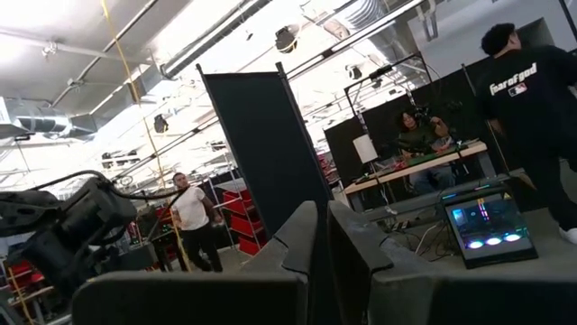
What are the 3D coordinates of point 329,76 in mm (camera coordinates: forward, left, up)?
(4430, -558, 1333)

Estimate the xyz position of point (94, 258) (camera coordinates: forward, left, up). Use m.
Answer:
(0.391, 0.269, -0.127)

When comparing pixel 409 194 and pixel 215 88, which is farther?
pixel 409 194

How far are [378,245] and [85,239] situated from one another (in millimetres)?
438

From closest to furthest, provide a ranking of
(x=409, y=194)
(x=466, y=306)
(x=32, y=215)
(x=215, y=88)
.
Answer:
(x=466, y=306)
(x=32, y=215)
(x=215, y=88)
(x=409, y=194)

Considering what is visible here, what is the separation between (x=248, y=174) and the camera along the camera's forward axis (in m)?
1.35

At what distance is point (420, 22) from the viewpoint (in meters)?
4.36

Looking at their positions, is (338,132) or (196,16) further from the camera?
(338,132)

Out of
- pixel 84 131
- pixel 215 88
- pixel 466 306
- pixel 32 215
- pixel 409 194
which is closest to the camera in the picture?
pixel 466 306

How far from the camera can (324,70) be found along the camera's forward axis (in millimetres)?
4364

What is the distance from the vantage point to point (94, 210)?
375mm

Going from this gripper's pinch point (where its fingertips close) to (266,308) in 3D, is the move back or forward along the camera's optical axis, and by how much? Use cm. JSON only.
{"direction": "back", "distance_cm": 7.5}

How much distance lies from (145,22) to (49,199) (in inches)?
114.94

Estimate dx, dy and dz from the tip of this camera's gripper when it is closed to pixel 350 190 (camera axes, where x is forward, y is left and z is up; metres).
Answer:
(2.790, -0.559, -0.244)

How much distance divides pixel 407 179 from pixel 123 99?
3.47 meters

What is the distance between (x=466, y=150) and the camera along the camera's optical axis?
95.71 inches

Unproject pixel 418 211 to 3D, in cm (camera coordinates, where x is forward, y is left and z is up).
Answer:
(273.5, -118.3, -44.3)

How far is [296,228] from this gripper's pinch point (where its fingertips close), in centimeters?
3.1

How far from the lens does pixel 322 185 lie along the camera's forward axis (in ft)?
5.59

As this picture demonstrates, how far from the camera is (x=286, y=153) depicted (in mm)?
1558

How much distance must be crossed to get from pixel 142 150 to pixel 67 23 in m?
2.56

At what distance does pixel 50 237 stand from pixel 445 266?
2.75 m

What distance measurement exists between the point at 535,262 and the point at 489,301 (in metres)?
2.81

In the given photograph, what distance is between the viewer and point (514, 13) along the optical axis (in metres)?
3.85

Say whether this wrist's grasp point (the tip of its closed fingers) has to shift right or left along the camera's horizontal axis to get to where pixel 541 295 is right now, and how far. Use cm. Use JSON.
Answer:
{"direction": "right", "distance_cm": 1.8}

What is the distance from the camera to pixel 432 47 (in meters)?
4.35

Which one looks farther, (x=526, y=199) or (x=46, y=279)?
(x=526, y=199)
